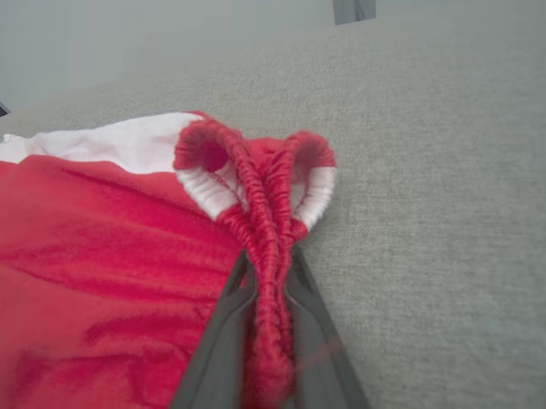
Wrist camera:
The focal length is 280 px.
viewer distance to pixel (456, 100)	12 cm
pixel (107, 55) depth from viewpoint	63 cm
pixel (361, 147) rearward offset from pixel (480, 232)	4 cm
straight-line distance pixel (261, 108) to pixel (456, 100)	9 cm
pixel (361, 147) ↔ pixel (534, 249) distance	7 cm
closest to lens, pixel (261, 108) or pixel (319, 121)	Pixel (319, 121)
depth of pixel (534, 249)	8 cm
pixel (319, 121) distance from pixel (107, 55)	69 cm
